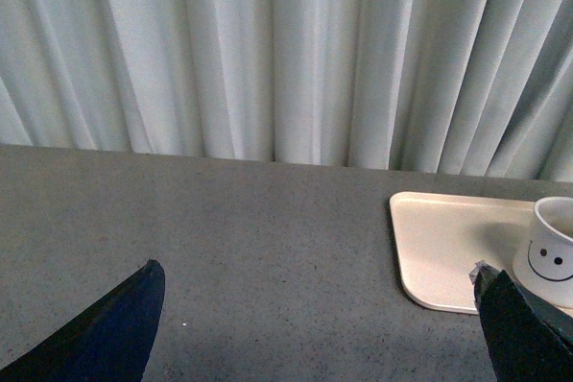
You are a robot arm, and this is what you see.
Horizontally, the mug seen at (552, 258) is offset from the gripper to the right.
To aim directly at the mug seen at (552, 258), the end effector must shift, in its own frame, down.
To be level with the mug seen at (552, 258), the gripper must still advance 22 centimeters.
